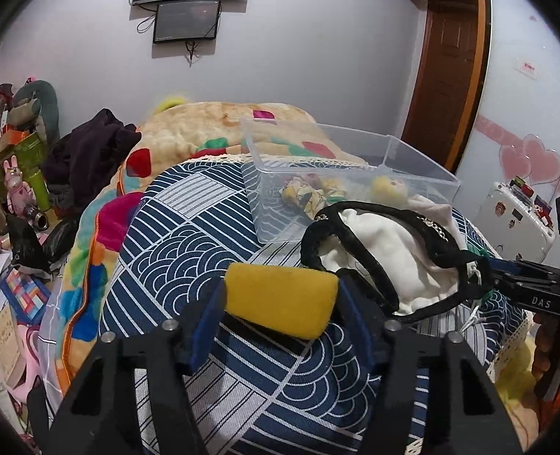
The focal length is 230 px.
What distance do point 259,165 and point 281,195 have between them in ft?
0.090

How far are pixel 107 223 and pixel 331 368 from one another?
458mm

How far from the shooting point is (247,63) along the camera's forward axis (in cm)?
119.1

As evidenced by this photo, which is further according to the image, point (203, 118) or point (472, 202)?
point (472, 202)

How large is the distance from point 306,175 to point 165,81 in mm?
1464

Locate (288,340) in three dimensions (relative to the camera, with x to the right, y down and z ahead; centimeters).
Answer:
(0.5, 7.0, 12.8)

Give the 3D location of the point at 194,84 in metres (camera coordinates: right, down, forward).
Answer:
(-0.550, -0.912, 1.159)

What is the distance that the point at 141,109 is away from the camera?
1.114 metres

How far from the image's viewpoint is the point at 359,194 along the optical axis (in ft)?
0.584

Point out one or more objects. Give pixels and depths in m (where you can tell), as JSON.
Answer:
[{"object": "white cloth pouch", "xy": [378, 258], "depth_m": 0.147}, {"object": "yellow sponge", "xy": [280, 299], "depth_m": 0.113}, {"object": "black strap", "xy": [350, 251], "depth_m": 0.144}, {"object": "floral scrunchie", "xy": [307, 197], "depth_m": 0.167}, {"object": "small yellow plush", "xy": [387, 187], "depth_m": 0.179}, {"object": "clear plastic bin", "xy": [341, 181]}]

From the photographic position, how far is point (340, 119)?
5.680 feet

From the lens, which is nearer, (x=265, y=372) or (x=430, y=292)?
(x=265, y=372)

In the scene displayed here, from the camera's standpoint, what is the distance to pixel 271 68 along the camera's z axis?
1.271 metres

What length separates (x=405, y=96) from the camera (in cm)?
175.4

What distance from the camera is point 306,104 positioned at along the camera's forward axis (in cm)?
154.3

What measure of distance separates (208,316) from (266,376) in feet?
0.183

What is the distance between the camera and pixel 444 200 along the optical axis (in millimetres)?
218

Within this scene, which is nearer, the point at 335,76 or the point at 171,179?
the point at 171,179
